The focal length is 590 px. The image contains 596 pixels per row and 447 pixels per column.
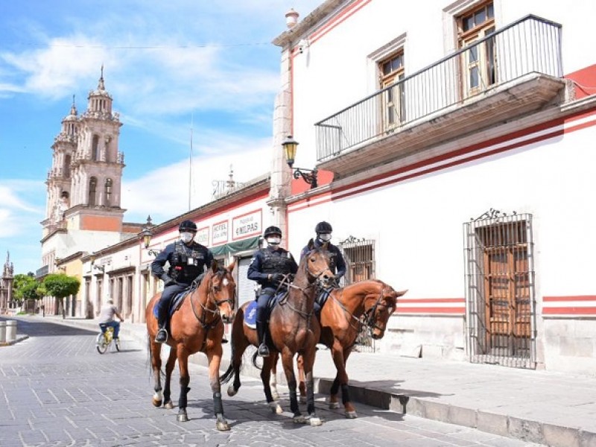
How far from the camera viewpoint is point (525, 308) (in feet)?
32.4

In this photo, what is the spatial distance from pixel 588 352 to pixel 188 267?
5983mm

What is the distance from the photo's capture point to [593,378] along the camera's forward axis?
27.9 ft

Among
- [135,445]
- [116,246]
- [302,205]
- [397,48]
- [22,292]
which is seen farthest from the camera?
[22,292]

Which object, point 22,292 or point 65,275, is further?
point 22,292

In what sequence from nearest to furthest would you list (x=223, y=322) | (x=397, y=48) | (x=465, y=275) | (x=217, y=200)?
(x=223, y=322)
(x=465, y=275)
(x=397, y=48)
(x=217, y=200)

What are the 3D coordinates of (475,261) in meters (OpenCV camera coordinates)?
(3.25, 0.69, 10.72)

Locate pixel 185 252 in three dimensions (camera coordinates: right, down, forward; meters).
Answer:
(-1.42, 0.36, 7.41)

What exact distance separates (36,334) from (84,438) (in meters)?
20.5

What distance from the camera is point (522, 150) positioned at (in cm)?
998

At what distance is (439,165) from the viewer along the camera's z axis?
11.6 meters

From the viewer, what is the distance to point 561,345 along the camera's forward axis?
9.08 meters

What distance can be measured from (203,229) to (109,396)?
15876 millimetres

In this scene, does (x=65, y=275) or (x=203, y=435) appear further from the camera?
(x=65, y=275)

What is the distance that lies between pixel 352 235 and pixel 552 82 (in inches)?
242

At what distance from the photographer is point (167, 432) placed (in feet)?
19.7

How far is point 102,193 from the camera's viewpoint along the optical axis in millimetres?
62625

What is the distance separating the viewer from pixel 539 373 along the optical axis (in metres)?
9.02

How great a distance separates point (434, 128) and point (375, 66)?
362 cm

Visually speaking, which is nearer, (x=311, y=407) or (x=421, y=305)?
(x=311, y=407)

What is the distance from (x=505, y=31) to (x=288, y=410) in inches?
298

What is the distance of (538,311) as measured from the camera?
376 inches

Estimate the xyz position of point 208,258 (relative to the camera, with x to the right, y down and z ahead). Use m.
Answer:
(-1.15, 0.45, 7.49)
